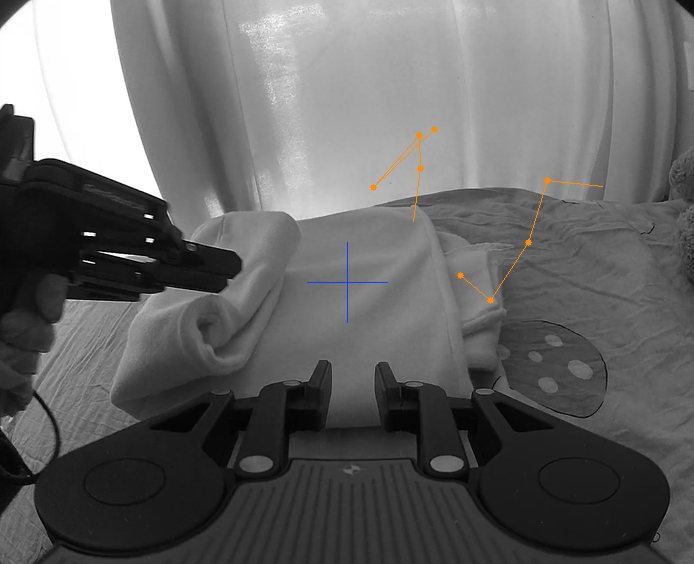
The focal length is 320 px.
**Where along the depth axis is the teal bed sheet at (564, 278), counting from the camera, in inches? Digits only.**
9.5

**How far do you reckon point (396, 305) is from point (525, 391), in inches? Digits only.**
4.2

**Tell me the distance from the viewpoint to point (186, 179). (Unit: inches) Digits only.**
17.1

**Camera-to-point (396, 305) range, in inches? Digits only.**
8.8

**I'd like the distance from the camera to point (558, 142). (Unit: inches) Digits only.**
15.3

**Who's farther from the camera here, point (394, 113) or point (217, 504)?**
point (394, 113)

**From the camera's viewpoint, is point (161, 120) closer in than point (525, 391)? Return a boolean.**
false

